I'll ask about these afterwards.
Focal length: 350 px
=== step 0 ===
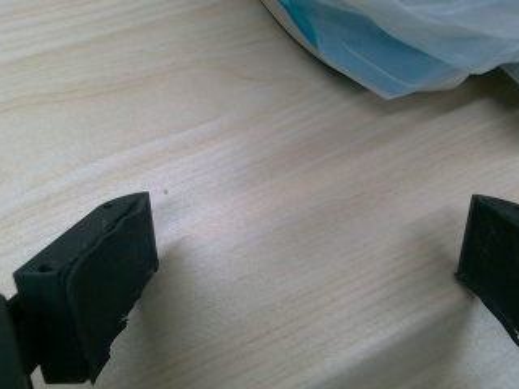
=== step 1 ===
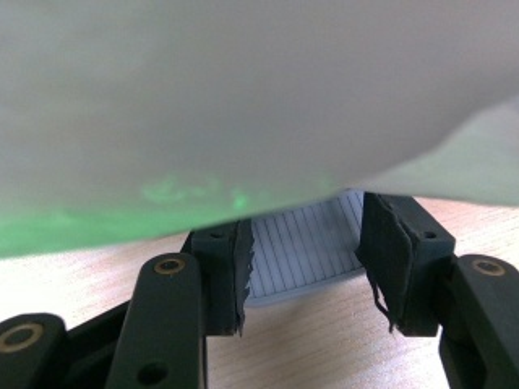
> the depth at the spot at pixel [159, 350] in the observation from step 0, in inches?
4.5 in
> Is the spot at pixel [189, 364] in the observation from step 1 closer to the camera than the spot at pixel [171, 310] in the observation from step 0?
yes
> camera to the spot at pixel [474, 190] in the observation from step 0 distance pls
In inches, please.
5.3 in
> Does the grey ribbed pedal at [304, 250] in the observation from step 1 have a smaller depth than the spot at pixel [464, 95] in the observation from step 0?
yes
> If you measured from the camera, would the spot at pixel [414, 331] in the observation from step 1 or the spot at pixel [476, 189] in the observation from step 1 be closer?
the spot at pixel [414, 331] in the observation from step 1
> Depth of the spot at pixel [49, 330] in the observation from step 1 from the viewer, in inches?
2.3 in
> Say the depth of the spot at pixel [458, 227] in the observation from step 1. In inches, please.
4.6 in
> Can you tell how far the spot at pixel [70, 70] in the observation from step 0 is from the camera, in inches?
6.4 in
